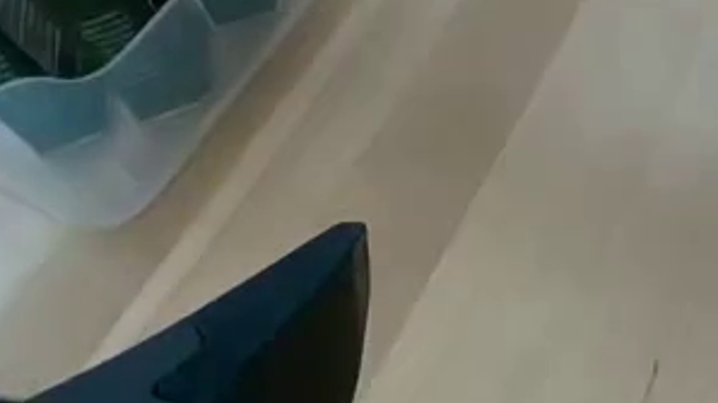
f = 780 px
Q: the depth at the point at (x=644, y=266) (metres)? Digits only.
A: 0.225
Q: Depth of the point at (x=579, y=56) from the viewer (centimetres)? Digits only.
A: 27.3
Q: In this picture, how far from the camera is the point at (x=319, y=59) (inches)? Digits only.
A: 12.5
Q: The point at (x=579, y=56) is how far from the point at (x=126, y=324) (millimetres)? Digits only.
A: 182
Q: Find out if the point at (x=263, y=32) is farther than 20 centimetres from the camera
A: Yes
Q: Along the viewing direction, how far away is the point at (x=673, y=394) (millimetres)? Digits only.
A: 204
